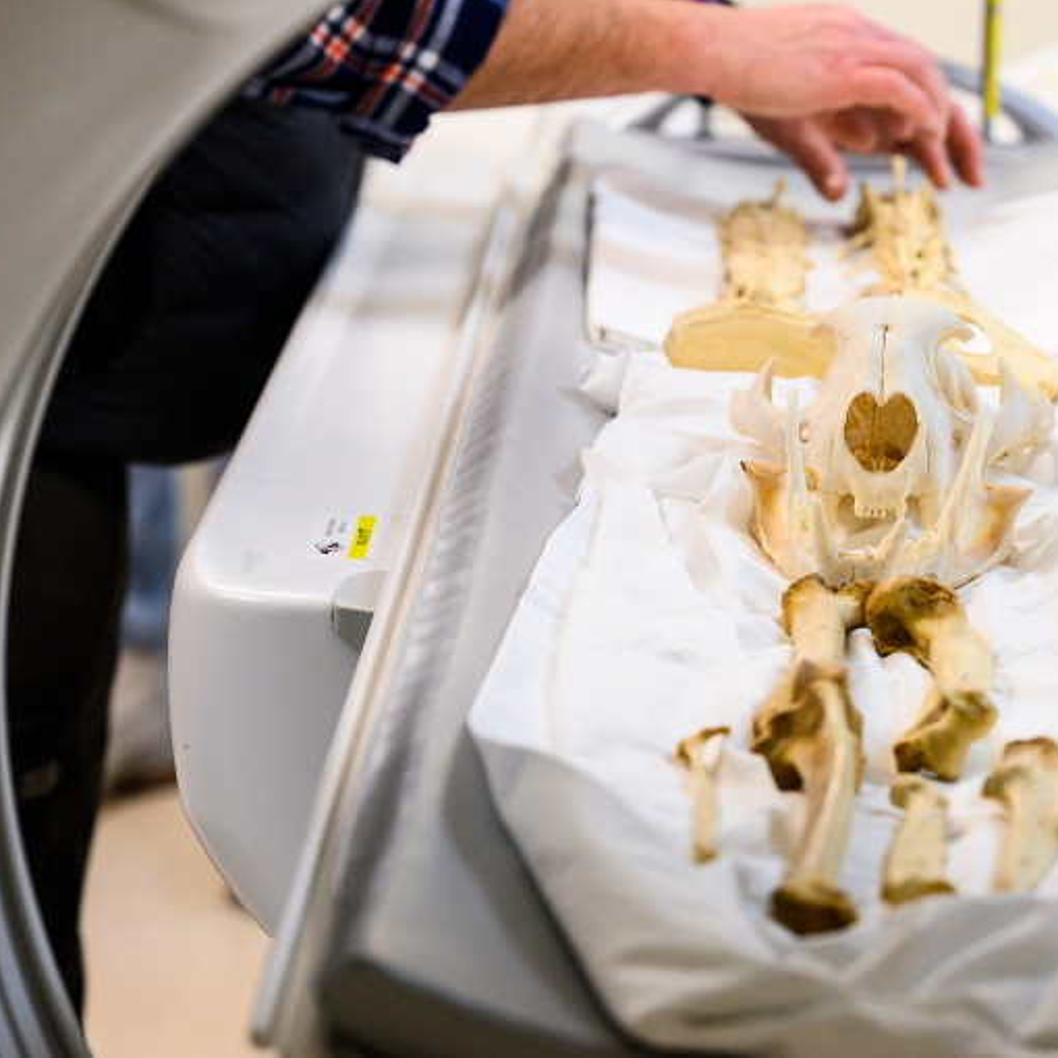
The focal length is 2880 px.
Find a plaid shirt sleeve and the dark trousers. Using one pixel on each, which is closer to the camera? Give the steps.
Plaid shirt sleeve: at (440, 19), depth ≈ 183.7 cm
Dark trousers: at (150, 407), depth ≈ 207.6 cm
Compare the depths: 183.7 < 207.6
Closer: plaid shirt sleeve
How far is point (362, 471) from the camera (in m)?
1.702
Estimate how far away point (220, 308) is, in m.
2.071
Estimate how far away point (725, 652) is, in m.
1.486
